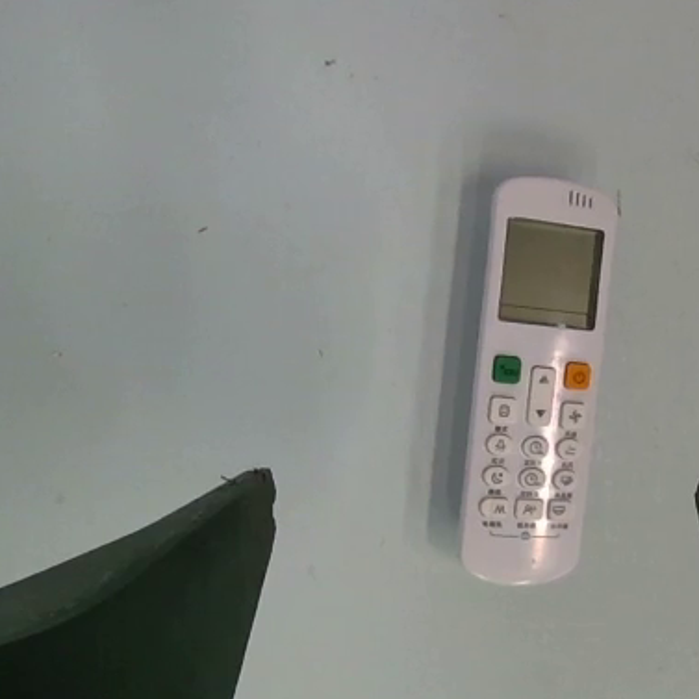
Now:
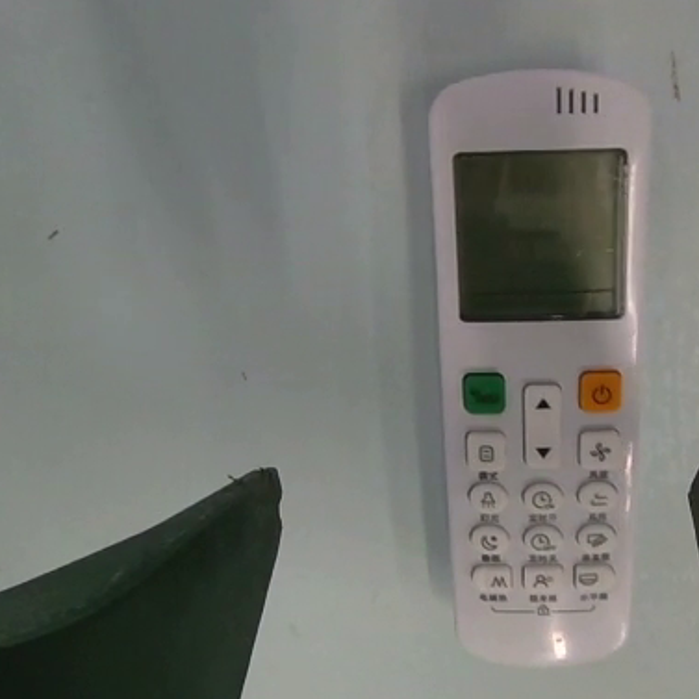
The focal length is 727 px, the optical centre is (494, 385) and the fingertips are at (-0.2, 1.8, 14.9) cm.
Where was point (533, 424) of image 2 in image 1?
[535, 393]
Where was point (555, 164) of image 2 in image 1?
[564, 233]
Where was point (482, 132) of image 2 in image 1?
[526, 207]
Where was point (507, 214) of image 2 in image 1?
[533, 257]
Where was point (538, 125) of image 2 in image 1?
[558, 209]
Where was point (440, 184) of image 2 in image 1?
[496, 233]
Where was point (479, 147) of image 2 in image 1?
[523, 215]
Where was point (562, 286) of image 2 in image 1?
[560, 307]
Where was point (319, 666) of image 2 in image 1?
[330, 602]
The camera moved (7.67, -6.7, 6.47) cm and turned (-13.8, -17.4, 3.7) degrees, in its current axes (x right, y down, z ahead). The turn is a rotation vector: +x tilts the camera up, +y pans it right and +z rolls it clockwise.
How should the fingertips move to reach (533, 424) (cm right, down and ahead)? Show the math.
Match in image 1: (535, 393)
Lens distortion: small
With the camera's turn undone = (535, 393) rotated by (13.8, 17.4, -3.7) degrees = (768, 197)
Shift in x = 768 - 533 = 235 px
Pixels from centre = 768 - 494 = 274 px
Depth = (focal length * move right - pixels from centre * move ahead) / shift = (727 * 7.67 - 274 * 6.47) / 235 = (5576.09 - 1772.78) / 235 = 3803.31 / 235 = 16.2 cm
Right of the camera = (x - centre x) * depth / focal length = (533 - 494) * 16.2 / 727 = 0.9 cm
Down from the camera = (y - centre y) * depth / focal length = (424 - 385) * 16.2 / 727 = 0.9 cm
From the fingertips = (right, down, depth) - fingertips = (0.9, 0.9, 16.2) - (-0.2, 1.8, 14.9) = (1.1, -0.9, 1.3) cm
Between the fingers? maybe
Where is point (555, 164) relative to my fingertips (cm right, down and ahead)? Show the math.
Match in image 1: (564, 233)
Lens distortion: small
With the camera's turn undone = (564, 233) rotated by (13.8, 17.4, -3.7) degrees = (801, 0)
Shift in x = 801 - 555 = 246 px
Pixels from centre = 801 - 494 = 307 px
Depth = (focal length * move right - pixels from centre * move ahead) / shift = (727 * 7.67 - 307 * 6.47) / 246 = (5576.09 - 1986.29) / 246 = 3589.8 / 246 = 14.6 cm
Right of the camera = (x - centre x) * depth / focal length = (555 - 494) * 14.6 / 727 = 1.2 cm
Down from the camera = (y - centre y) * depth / focal length = (164 - 385) * 14.6 / 727 = -4.4 cm
From the fingertips = (right, down, depth) - fingertips = (1.2, -4.4, 14.6) - (-0.2, 1.8, 14.9) = (1.4, -6.2, -0.3) cm
Between the fingers? no
